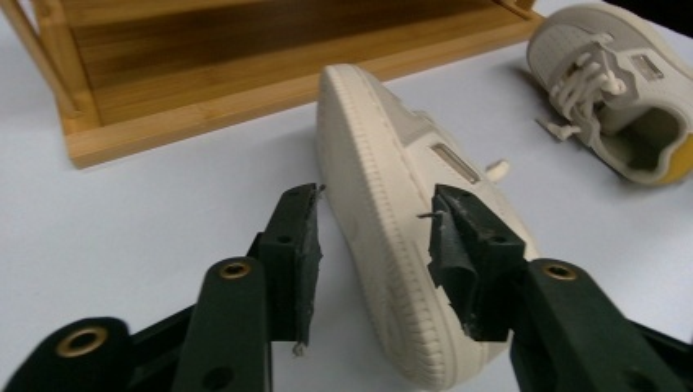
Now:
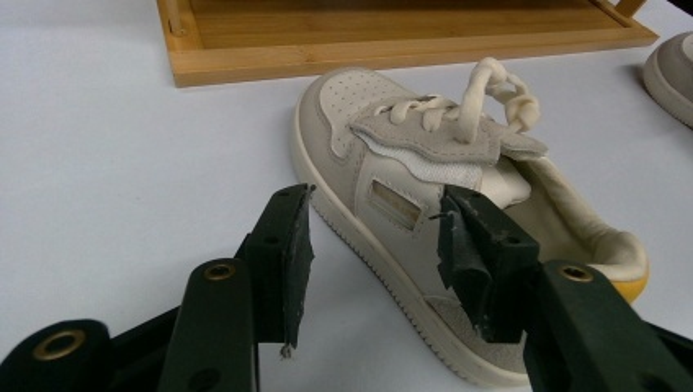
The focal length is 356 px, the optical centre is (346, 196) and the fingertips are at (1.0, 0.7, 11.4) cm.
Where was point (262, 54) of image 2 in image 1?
[160, 120]
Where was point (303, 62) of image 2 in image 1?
[202, 120]
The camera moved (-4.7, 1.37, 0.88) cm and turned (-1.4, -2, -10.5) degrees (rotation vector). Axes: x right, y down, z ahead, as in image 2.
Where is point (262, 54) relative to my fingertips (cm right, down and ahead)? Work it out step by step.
Same point in image 1: (160, 120)
Lens distortion: small
Without the rotation = (160, 120) rotated by (1.4, 2, 10.5) degrees = (192, 81)
Parallax in x = 192 - 262 = -70 px
Pixels from centre = 192 - 346 = -154 px
Depth = (focal length × move right - pixels from centre × move ahead) / parallax = (356 × (-4.7) - (-154) × 0.88) / (-70) = (-1673.2 - (-135.52)) / (-70) = -1537.68 / (-70) = 22.0 cm
Right of the camera = (x - centre x) × depth / focal length = (262 - 346) × 22.0 / 356 = -5.2 cm
Down from the camera = (y - centre y) × depth / focal length = (54 - 196) × 22.0 / 356 = -8.8 cm
From the fingertips = (right, down, depth) - fingertips = (-5.2, -8.8, 22.0) - (1.0, 0.7, 11.4) = (-6.2, -9.5, 10.6) cm
Between the fingers? no
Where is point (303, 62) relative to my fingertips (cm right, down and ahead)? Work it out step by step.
Same point in image 1: (202, 120)
Lens distortion: small
Without the rotation = (202, 120) rotated by (1.4, 2, 10.5) degrees = (232, 88)
Parallax in x = 232 - 303 = -71 px
Pixels from centre = 232 - 346 = -114 px
Depth = (focal length × move right - pixels from centre × move ahead) / parallax = (356 × (-4.7) - (-114) × 0.88) / (-71) = (-1673.2 - (-100.32)) / (-71) = -1572.88 / (-71) = 22.2 cm
Right of the camera = (x - centre x) × depth / focal length = (303 - 346) × 22.2 / 356 = -2.7 cm
Down from the camera = (y - centre y) × depth / focal length = (62 - 196) × 22.2 / 356 = -8.4 cm
From the fingertips = (right, down, depth) - fingertips = (-2.7, -8.4, 22.2) - (1.0, 0.7, 11.4) = (-3.7, -9.1, 10.8) cm
Between the fingers? no
